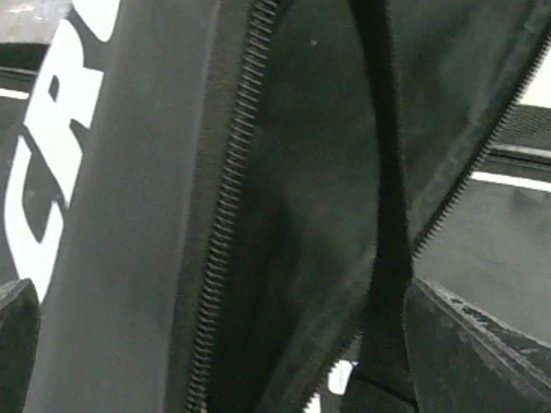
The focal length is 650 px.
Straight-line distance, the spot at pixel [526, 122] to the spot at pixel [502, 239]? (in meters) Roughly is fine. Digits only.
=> 0.05
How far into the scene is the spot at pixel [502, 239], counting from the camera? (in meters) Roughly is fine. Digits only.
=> 0.28
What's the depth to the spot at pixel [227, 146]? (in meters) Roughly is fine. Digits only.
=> 0.12
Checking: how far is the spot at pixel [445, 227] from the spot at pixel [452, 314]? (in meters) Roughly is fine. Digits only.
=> 0.17
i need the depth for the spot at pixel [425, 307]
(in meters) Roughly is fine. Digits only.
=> 0.13
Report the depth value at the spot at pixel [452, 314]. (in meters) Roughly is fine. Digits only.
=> 0.12
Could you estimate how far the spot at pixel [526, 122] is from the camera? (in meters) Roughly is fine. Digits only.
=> 0.29
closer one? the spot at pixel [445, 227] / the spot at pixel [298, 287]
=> spot at pixel [298, 287]
